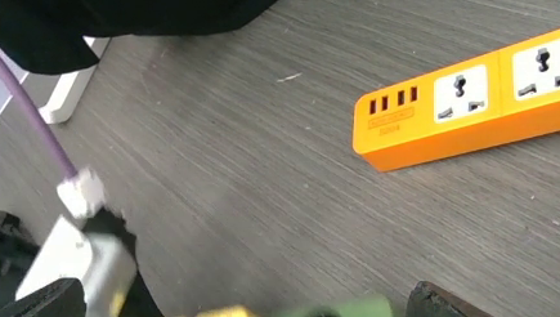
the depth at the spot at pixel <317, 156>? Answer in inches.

17.7 in

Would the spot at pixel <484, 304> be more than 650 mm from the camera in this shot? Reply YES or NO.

NO

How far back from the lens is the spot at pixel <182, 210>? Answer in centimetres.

50.0 cm

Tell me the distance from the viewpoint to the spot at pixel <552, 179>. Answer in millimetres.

347 mm

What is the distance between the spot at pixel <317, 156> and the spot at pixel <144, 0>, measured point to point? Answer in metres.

0.195 m

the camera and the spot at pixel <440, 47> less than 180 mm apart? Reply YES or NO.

NO

